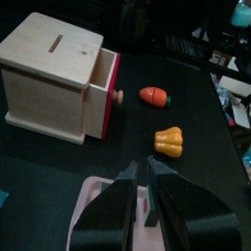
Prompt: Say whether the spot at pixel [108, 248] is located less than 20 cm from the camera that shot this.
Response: yes

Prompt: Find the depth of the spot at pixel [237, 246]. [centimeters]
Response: 6.7

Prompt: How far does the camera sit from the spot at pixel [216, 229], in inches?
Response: 2.7

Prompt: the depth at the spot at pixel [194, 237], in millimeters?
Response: 68

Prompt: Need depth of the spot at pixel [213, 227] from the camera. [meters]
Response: 0.068

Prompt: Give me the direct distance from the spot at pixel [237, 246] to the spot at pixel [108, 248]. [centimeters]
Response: 4.6

